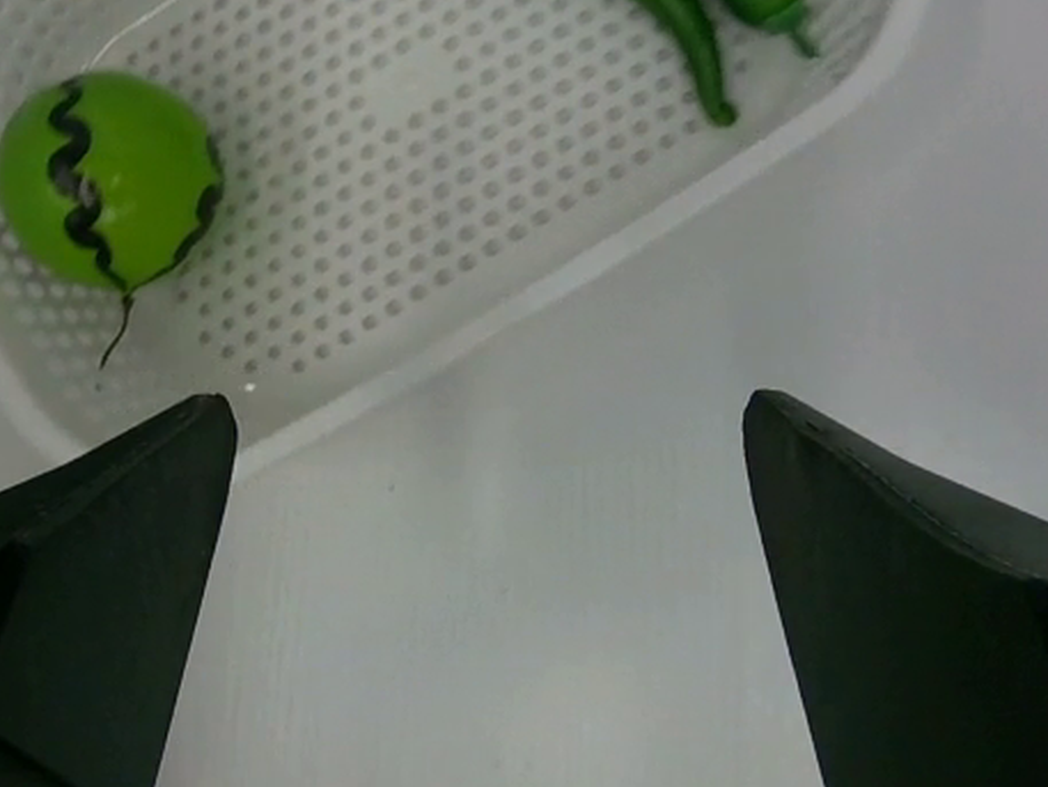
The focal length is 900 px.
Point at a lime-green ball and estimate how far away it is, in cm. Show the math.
Location: (108, 175)
Edge pixels: (5, 129), (204, 229)
Span in pixels = sqrt((204 - 5)^2 + (229 - 129)^2) = 223 px
Physical span: about 7.7 cm
Distance = focal length * physical span / span in pixels = 900 * 7.7 / 223 = 31.1 cm
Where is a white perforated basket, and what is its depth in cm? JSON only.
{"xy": [455, 122], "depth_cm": 37.9}
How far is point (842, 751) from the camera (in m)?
0.109
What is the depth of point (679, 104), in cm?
36.7
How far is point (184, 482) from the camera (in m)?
0.128
